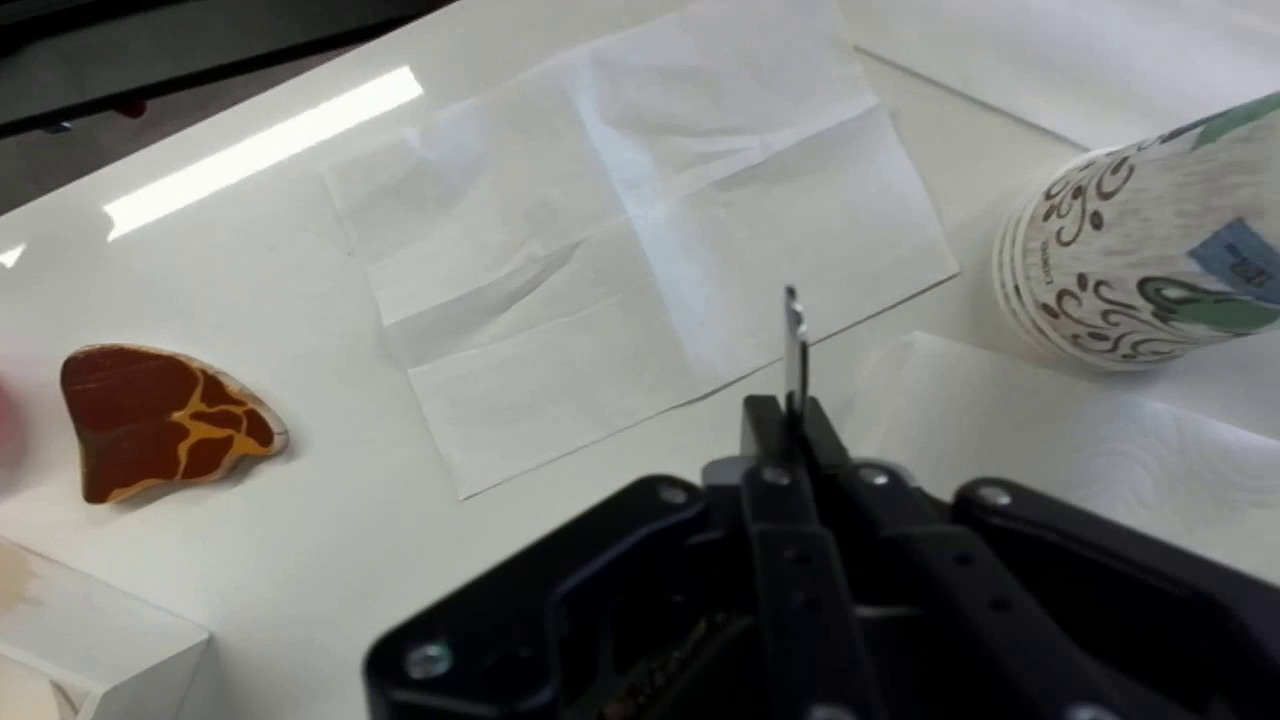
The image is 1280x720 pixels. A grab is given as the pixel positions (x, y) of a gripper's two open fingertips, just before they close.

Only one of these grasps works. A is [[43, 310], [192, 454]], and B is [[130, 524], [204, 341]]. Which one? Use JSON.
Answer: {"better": "B", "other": "finger_hits_object"}

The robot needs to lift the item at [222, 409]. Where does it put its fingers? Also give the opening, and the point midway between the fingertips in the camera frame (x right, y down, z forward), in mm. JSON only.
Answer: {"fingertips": [[163, 317], [200, 508]], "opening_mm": 83, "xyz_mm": [-196, 21, 311]}

